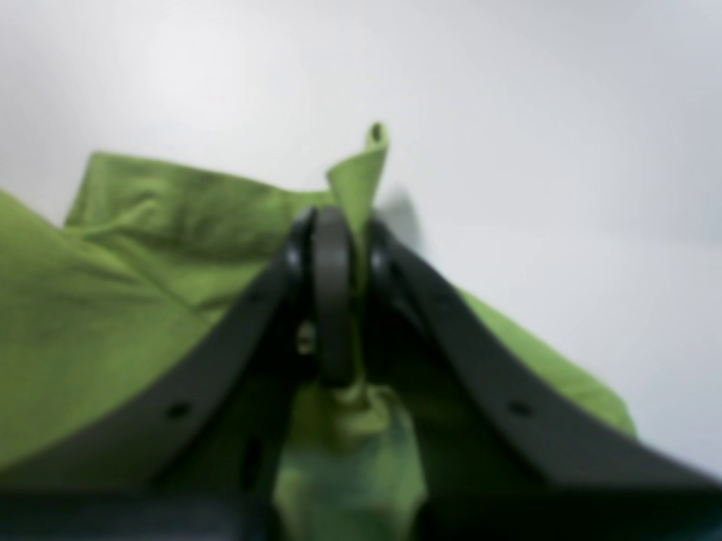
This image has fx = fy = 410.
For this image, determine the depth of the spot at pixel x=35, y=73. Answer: I'd estimate 123 millimetres.
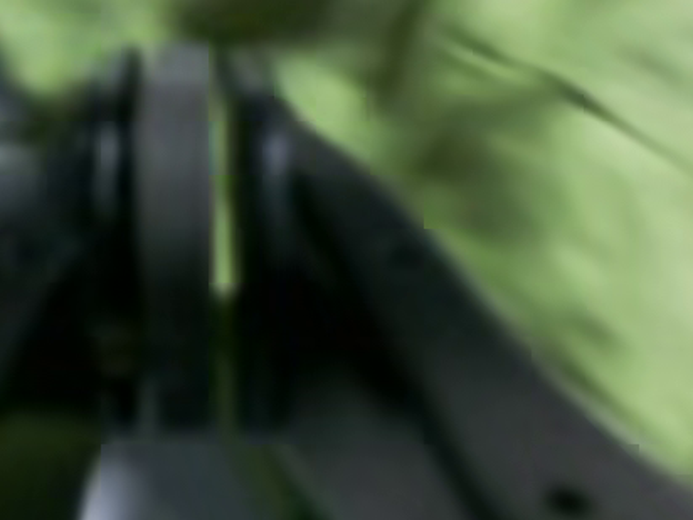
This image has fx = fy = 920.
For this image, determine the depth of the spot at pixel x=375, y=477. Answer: I'd estimate 76 millimetres.
